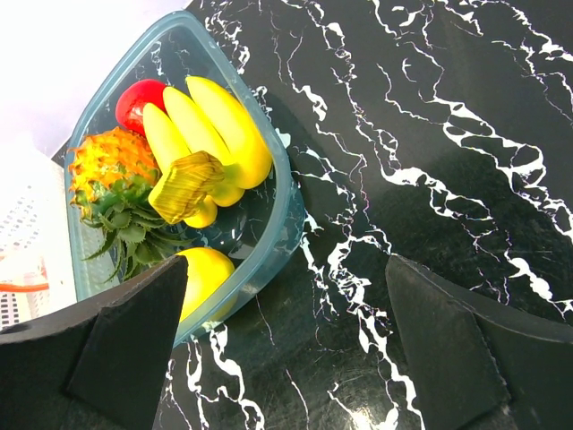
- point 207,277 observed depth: 283 mm
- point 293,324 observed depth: 289 mm
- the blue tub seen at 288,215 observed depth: 237 mm
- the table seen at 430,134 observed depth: 270 mm
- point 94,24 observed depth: 534 mm
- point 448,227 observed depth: 244 mm
